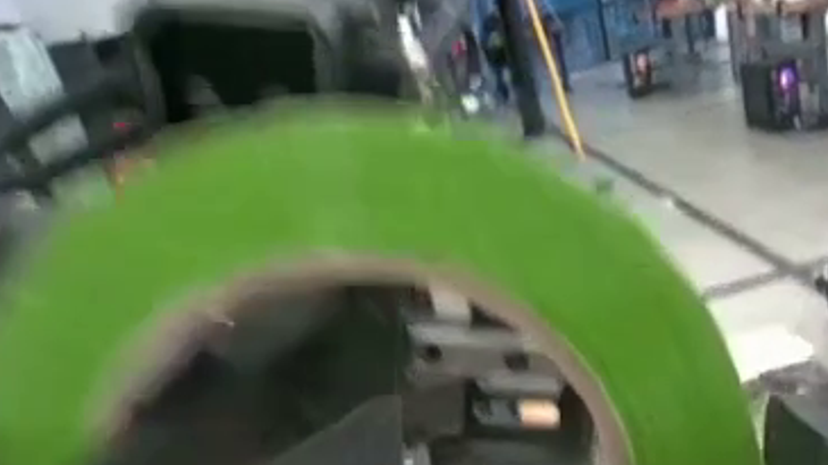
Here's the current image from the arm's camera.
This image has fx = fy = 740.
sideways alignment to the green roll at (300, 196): Left by 4 centimetres
